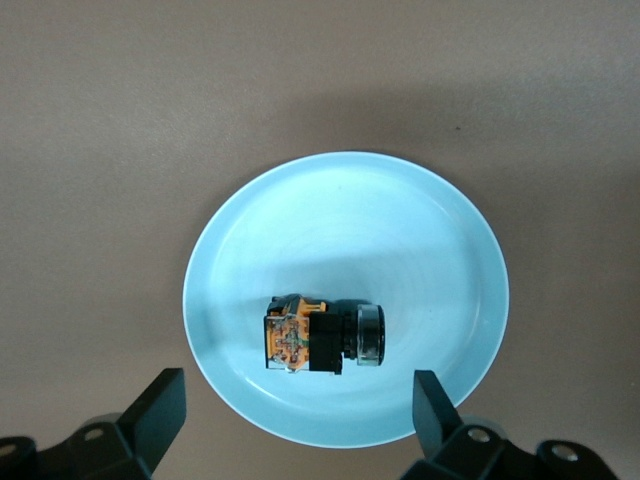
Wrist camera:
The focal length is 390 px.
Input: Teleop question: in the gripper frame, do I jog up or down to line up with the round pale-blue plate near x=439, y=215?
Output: up
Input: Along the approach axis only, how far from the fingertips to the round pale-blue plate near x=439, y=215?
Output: 59 millimeters
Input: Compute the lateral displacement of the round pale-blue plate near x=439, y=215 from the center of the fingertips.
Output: 75 millimeters right
